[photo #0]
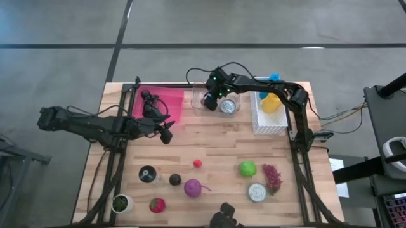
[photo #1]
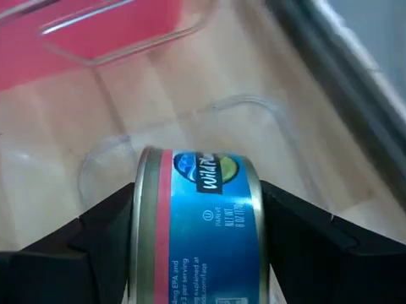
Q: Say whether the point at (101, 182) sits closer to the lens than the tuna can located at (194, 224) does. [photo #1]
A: no
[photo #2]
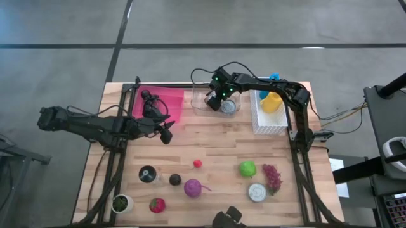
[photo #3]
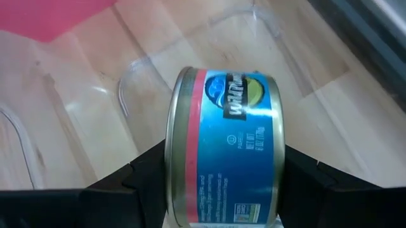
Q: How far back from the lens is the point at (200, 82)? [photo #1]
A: ~0.196 m
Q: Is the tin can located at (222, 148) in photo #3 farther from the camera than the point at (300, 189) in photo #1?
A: no
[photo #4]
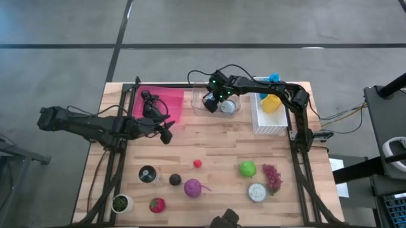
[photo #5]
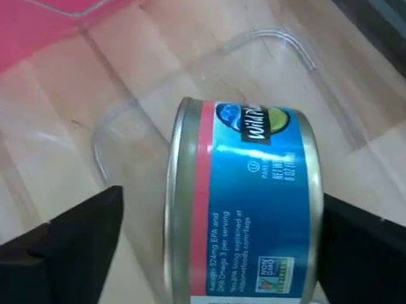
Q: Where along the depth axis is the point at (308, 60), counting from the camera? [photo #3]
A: ~0.154 m
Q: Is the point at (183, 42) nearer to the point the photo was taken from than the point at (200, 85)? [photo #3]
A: no
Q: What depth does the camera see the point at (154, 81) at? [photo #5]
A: ~0.182 m
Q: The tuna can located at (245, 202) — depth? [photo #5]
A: ~0.081 m
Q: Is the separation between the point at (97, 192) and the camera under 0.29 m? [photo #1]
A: yes
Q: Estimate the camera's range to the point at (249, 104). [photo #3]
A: ~0.082 m
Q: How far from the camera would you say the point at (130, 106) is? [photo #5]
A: ~0.182 m
